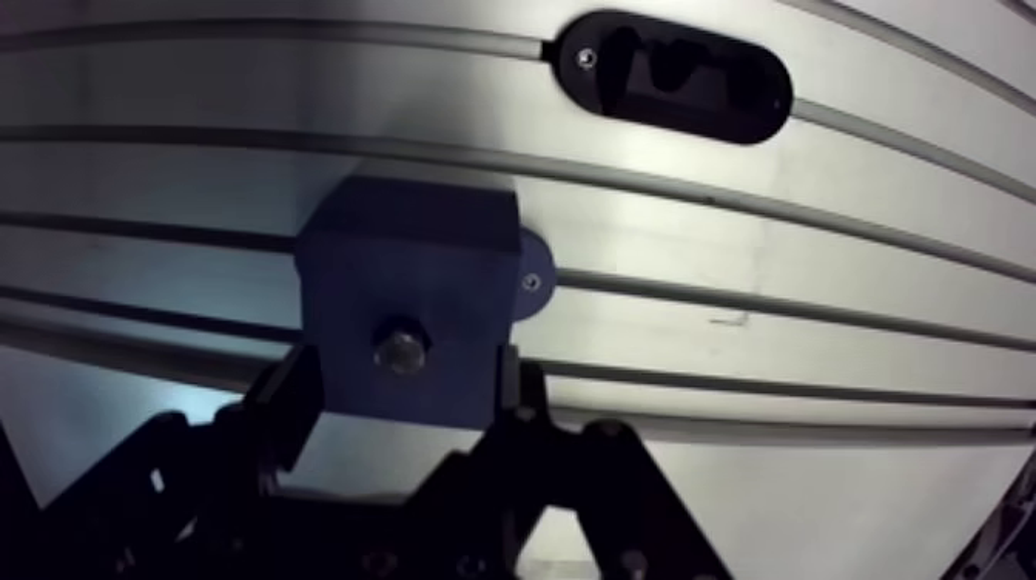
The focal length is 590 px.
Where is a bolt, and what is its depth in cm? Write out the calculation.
Position in the image: (401, 349)
Opposite edges: (381, 342), (422, 363)
Apparent size = √((422 - 381)² + (363 - 342)²) = 46 px
Real size ≈ 1.6 cm
Distance from the camera = focal length · real size / apparent size = 590 · 1.6 / 46 = 20.5 cm
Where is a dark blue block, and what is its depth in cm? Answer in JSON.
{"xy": [407, 252], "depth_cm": 19.0}
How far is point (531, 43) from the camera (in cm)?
23.1
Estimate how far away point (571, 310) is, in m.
0.28
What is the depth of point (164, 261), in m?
0.26
